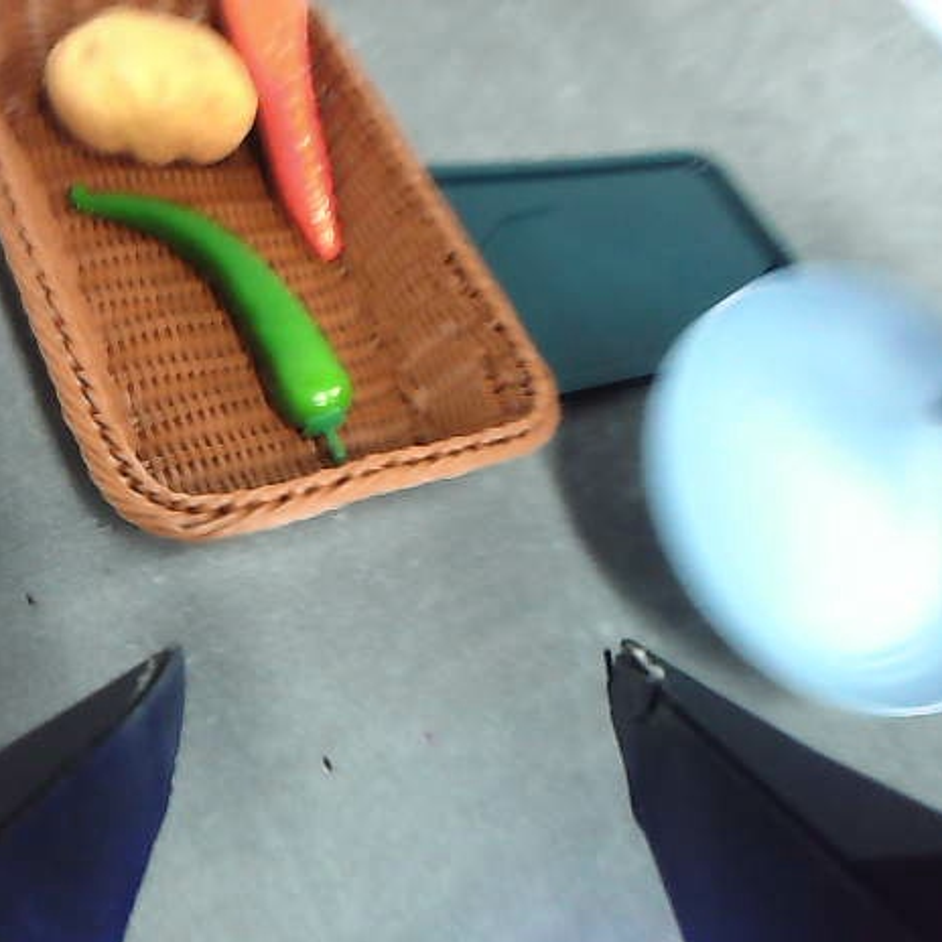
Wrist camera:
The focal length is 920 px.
Getting the TCP in line with the carrot at (289,122) takes 5 centimetres to the left and 8 centimetres up.
The arm brings its fingertips to the pepper at (234,285) by translating the gripper 7 centimetres to the left, 1 centimetre up and 29 centimetres forward.
Seen from the hand camera, aiming at the potato at (153,86) calls for a shift up.
To line up with the potato at (153,86), the gripper must shift left.
Depth-wise, along the approach, the carrot at (289,122) lies in front of the fingers by 36 centimetres.
